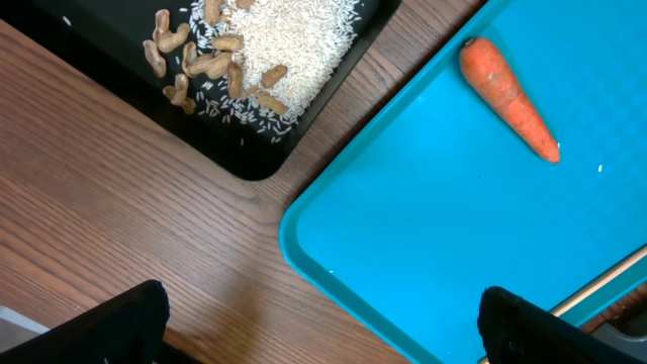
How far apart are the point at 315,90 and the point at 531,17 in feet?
0.574

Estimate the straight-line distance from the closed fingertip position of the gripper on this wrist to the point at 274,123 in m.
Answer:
0.203

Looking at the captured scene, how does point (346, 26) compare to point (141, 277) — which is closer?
point (346, 26)

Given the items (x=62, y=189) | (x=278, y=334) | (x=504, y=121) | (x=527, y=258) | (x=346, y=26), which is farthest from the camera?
(x=278, y=334)

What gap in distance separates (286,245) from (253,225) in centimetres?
3.8

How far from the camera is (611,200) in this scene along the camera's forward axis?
300 mm

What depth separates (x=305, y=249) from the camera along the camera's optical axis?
31.6cm

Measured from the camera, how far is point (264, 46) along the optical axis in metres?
0.252

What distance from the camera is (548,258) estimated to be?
320 mm

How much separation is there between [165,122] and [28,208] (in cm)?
17.6

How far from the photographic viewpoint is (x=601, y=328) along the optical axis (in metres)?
0.348

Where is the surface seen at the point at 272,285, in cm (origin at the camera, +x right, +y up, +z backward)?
(-5.3, -10.4, -33.2)

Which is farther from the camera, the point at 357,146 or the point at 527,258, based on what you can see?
the point at 527,258

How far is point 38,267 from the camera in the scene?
32.3cm

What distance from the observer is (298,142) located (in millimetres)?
260

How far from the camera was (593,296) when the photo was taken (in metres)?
0.328

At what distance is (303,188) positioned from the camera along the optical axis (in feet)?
0.976

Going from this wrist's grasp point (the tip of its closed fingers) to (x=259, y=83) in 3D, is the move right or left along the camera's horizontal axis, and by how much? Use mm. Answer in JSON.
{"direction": "left", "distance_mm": 51}

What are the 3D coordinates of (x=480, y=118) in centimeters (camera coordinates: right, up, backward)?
(13.1, 5.4, -27.5)

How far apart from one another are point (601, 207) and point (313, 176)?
0.268 m

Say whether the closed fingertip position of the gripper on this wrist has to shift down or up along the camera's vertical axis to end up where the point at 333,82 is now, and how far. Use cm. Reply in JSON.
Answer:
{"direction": "up", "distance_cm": 11.4}

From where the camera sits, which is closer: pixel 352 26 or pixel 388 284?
pixel 352 26

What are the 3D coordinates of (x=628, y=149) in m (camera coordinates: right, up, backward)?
(0.265, 0.029, -0.284)

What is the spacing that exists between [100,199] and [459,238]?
337mm

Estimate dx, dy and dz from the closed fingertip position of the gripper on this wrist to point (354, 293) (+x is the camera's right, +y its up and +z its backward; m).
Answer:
(0.031, -0.079, -0.237)

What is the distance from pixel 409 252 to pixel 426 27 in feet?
0.651

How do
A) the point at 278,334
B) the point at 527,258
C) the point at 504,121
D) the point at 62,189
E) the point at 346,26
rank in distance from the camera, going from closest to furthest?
the point at 346,26 < the point at 504,121 < the point at 62,189 < the point at 527,258 < the point at 278,334
